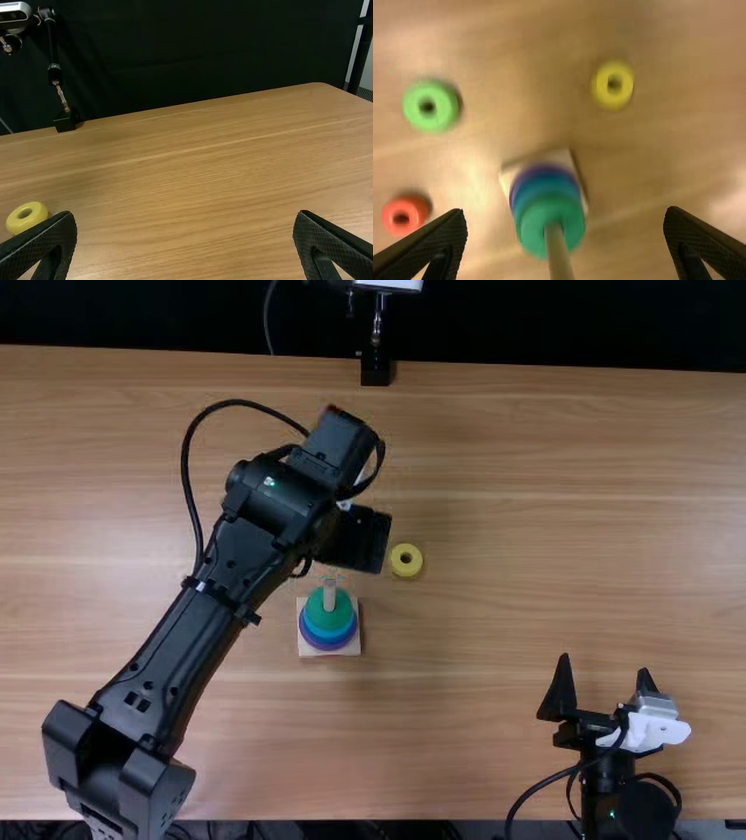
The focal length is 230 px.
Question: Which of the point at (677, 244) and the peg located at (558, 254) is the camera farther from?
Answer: peg located at (558, 254)

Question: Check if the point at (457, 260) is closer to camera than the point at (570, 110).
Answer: yes

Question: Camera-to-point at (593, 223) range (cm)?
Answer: 29.8

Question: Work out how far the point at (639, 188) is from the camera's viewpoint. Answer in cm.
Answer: 29.9

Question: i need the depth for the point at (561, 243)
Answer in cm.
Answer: 16.0

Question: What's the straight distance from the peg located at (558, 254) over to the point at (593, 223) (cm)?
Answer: 16.0

